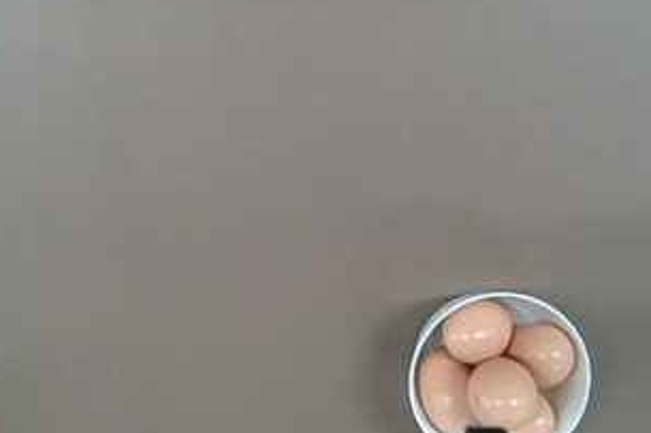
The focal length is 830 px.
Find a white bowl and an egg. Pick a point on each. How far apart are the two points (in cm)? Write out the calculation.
White bowl: at (568, 397), depth ≈ 53.3 cm
Egg: at (479, 331), depth ≈ 51.7 cm
Difference in the image plane ≈ 7.8 cm
Depth difference = 53.3 - 51.7 = 1.6 cm
Total distance = √(difference in the image plane² + depth difference²) = √(7.8² + 1.6²) = 8.0 cm
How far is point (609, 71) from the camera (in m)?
0.55
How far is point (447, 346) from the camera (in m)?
0.52
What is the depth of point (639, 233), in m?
0.56
